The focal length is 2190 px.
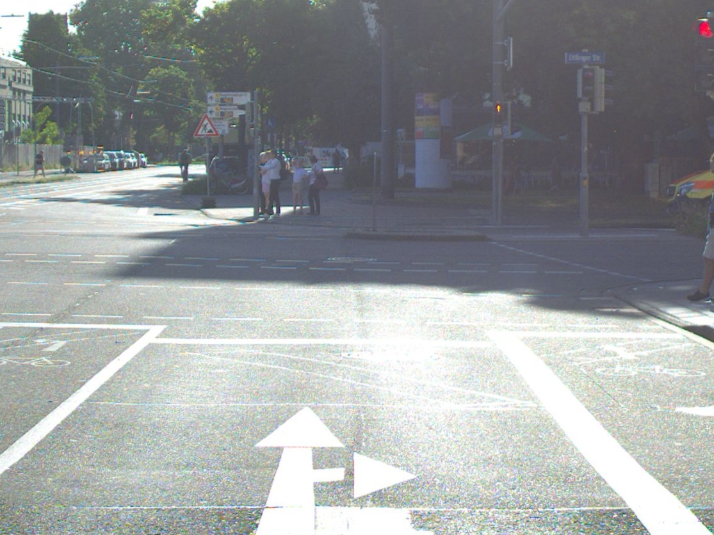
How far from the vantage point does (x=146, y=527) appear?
9176 mm

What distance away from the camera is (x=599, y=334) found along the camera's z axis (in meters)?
20.6

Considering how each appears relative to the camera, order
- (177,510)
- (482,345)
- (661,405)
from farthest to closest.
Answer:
1. (482,345)
2. (661,405)
3. (177,510)

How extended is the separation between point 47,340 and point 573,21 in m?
43.0

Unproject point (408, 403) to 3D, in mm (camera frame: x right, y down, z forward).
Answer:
(334, 869, 14138)

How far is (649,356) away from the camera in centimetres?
1823

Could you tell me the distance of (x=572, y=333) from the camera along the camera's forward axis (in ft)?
68.1

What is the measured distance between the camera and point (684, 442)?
41.1ft

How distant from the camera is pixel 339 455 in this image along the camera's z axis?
11.6 meters

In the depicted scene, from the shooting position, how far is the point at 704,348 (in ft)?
62.6

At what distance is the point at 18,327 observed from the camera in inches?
779

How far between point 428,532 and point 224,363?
24.6 feet

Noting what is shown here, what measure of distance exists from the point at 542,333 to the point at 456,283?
8178 mm

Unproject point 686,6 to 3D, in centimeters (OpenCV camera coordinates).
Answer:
(878, -693, 5834)

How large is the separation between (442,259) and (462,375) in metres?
17.9

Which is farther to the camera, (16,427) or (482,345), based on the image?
(482,345)

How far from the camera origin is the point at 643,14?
58086 mm

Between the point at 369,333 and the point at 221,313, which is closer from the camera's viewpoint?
the point at 369,333

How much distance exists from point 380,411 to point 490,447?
1591 mm

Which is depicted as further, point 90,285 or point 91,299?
point 90,285

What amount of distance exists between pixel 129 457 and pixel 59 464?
0.56 metres

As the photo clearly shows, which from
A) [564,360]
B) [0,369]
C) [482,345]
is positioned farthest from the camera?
[482,345]

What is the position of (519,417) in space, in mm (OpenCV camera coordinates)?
(1011, 928, 13683)
